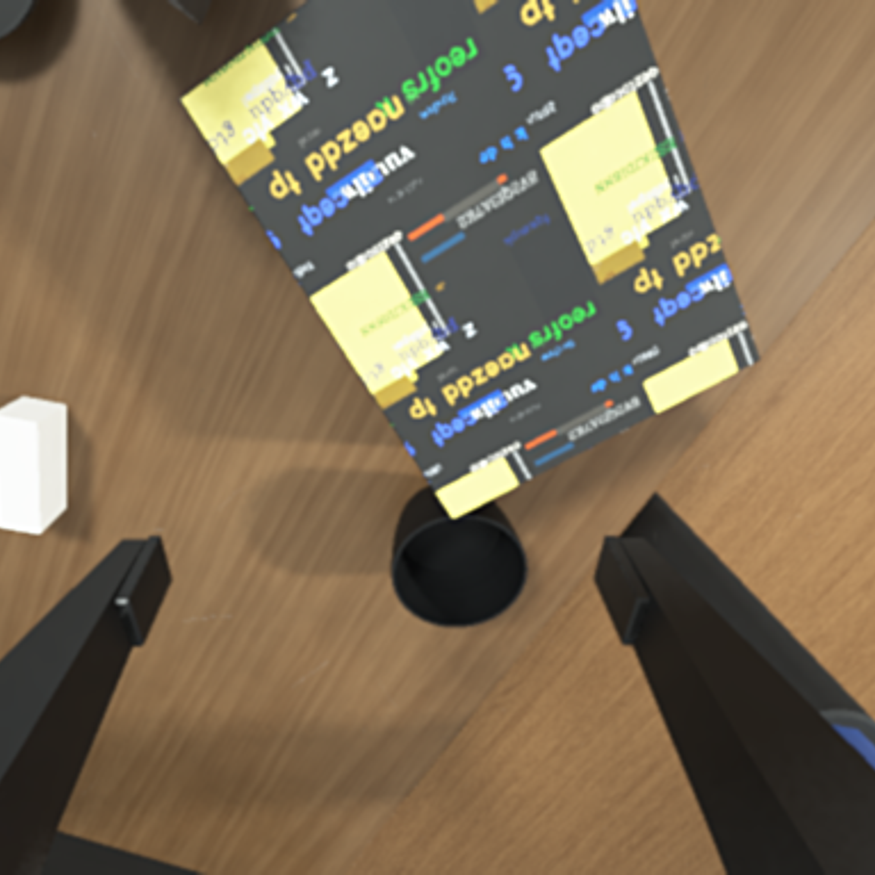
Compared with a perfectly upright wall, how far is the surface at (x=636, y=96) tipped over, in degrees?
90
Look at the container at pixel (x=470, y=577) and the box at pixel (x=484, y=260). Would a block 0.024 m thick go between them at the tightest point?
No
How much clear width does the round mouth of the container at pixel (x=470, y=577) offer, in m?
0.066
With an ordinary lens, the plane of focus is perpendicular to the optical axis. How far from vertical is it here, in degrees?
66
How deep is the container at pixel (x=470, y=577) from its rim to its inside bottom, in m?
0.042
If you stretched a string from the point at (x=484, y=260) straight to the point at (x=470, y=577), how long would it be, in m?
0.194
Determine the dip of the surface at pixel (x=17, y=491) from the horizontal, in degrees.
0
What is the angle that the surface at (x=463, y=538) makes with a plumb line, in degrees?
90
